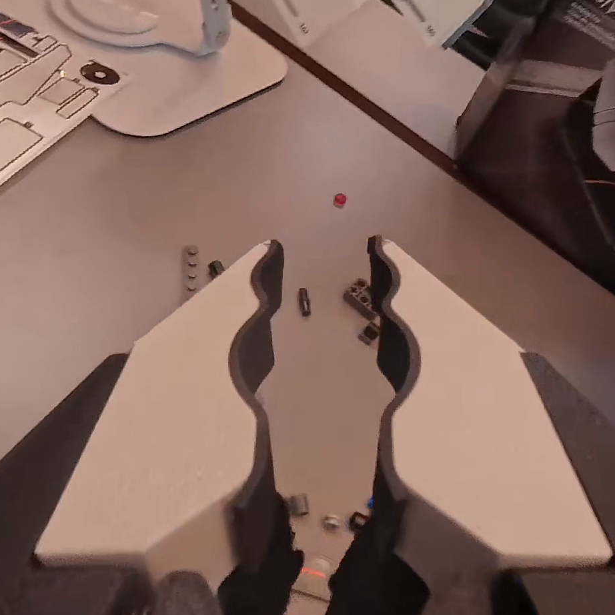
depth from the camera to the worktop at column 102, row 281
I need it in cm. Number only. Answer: 27.6
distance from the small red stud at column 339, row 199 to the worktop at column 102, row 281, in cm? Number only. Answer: 15.8
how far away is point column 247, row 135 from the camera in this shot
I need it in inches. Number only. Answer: 14.6
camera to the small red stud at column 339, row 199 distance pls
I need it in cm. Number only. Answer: 35.3
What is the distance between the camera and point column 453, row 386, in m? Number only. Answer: 0.086
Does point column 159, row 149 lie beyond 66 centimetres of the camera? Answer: no
